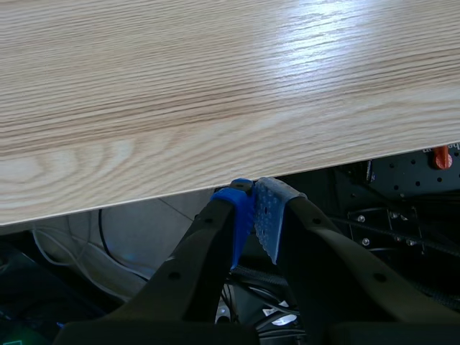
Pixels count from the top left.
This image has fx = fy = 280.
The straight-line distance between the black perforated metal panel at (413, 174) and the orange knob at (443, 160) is 1.6 inches.
